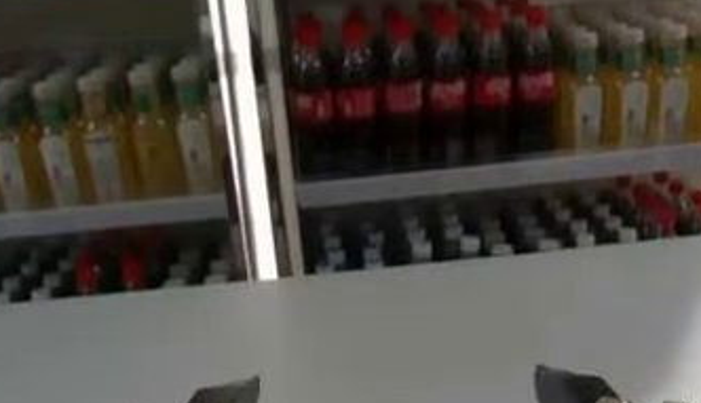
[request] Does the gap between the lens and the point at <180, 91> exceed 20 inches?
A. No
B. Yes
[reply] B
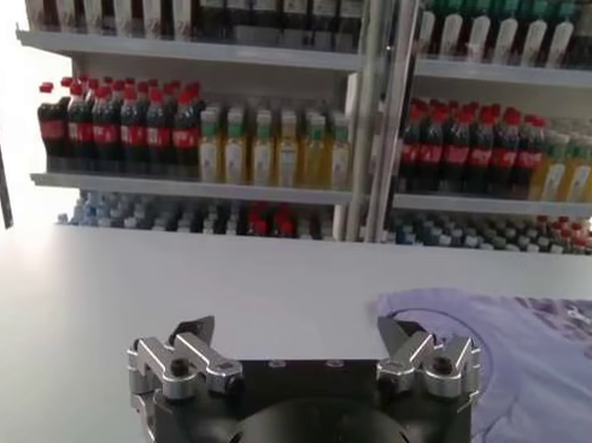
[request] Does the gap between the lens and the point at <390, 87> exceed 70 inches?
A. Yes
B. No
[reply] B
